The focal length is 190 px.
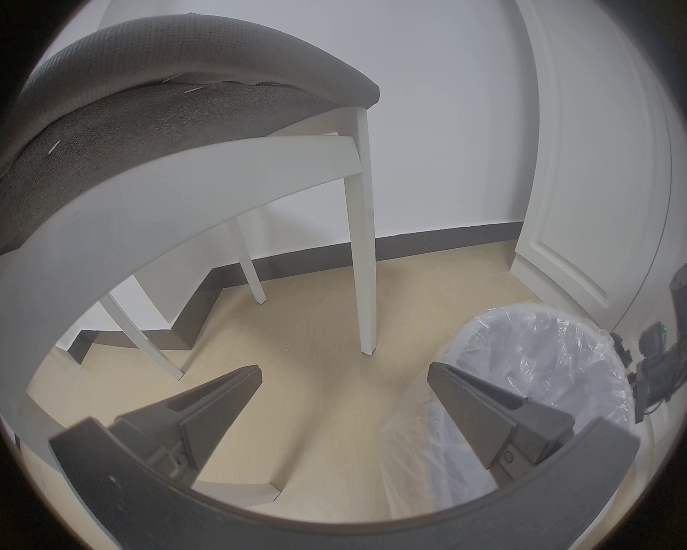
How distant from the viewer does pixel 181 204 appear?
0.060m

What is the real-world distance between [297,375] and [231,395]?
33.2 cm

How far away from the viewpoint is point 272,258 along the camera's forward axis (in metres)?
0.597

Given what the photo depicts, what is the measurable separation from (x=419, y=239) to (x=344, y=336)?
0.445 m

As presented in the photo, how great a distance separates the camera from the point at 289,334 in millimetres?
442

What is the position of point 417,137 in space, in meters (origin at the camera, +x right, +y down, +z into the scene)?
(0.214, -0.401, 0.439)

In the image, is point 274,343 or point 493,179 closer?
point 274,343

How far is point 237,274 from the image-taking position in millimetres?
605

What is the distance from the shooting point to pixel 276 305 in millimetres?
529

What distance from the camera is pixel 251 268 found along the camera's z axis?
0.478 meters

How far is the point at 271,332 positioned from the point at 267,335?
11 mm

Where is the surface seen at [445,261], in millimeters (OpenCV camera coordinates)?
(372, -49, 622)

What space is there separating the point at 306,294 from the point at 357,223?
0.384m

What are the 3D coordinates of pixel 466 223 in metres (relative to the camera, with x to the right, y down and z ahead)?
(0.479, -0.202, 0.626)

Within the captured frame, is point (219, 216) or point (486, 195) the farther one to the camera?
point (486, 195)

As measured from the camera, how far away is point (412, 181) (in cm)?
51.6

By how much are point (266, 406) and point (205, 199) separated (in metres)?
0.378

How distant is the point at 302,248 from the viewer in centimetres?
59.7

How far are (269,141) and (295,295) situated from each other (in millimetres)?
504

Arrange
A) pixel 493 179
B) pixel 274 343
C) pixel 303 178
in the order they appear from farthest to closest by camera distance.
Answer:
pixel 493 179, pixel 274 343, pixel 303 178

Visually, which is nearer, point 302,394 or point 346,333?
point 302,394

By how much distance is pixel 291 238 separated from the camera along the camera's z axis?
0.571 meters

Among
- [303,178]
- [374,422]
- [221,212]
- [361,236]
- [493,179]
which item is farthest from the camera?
[493,179]
